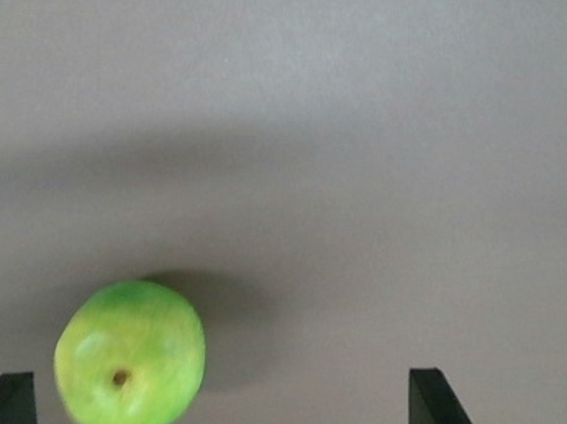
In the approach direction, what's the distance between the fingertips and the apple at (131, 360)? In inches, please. 6.1
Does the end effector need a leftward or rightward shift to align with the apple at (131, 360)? left
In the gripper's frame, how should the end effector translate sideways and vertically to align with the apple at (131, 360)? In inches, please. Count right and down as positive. -2.2, 2.6
